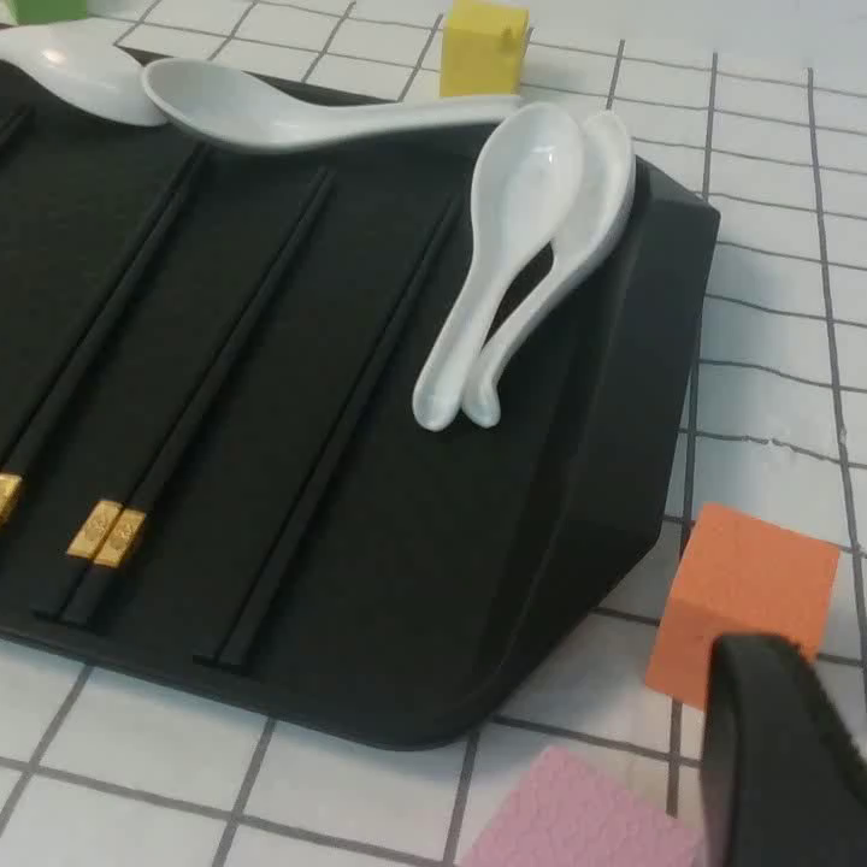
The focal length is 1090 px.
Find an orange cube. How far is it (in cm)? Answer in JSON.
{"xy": [732, 602], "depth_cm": 26.5}
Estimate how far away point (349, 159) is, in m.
0.479
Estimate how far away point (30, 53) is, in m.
0.478
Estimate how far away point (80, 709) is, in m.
0.272
